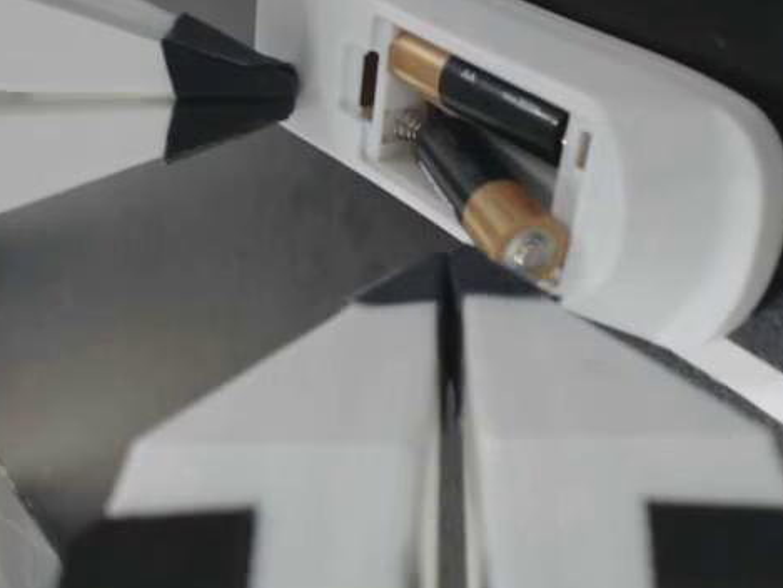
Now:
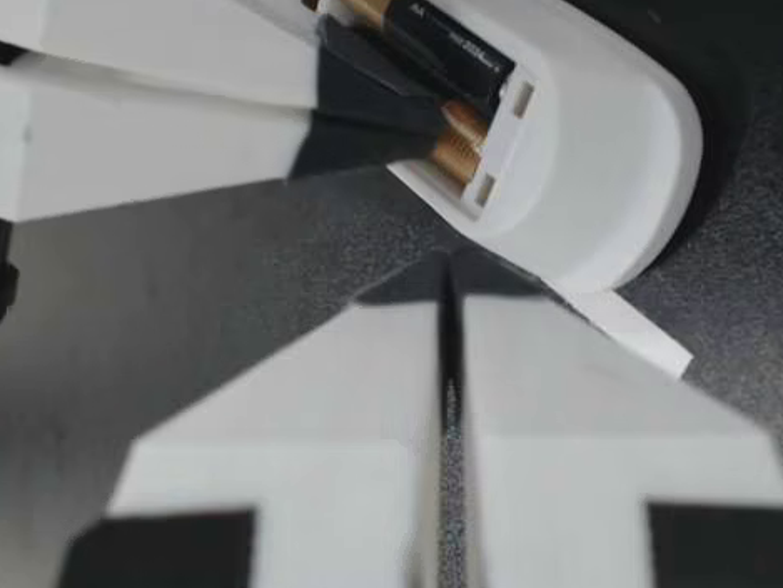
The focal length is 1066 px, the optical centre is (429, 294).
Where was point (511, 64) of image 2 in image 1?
[566, 114]
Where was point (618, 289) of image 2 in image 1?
[730, 336]
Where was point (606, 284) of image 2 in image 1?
[713, 331]
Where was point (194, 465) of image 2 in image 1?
on the gripper
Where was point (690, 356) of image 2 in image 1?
out of view
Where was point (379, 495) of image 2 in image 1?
moved
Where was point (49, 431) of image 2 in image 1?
hidden
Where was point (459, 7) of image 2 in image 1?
[506, 66]
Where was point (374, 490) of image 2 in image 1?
moved
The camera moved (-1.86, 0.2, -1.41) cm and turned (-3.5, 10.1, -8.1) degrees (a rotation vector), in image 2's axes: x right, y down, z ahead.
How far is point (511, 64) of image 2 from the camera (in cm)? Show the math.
Same point in image 1: (566, 114)
Lens distortion: small
With the camera's turn undone = (566, 114) rotated by (3.5, -10.1, 8.1) degrees = (407, 56)
Shift in x = 407 − 511 = -104 px
Pixels from centre = 407 − 429 = -22 px
Depth = (focal length × move right − pixels from centre × move ahead) ÷ shift = (1066 × (-1.86) − (-22) × (-1.41)) ÷ (-104) = (-1982.76 − 31.02) ÷ (-104) = -2013.78 ÷ (-104) = 19.4 cm
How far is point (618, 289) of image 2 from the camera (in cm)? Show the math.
Same point in image 1: (730, 336)
Lens distortion: small
With the camera's turn undone = (730, 336) rotated by (3.5, -10.1, 8.1) degrees = (531, 298)
Shift in x = 531 − 618 = -87 px
Pixels from centre = 531 − 429 = 102 px
Depth = (focal length × move right − pixels from centre × move ahead) ÷ shift = (1066 × (-1.86) − 102 × (-1.41)) ÷ (-87) = (-1982.76 − (-143.82)) ÷ (-87) = -1838.94 ÷ (-87) = 21.1 cm
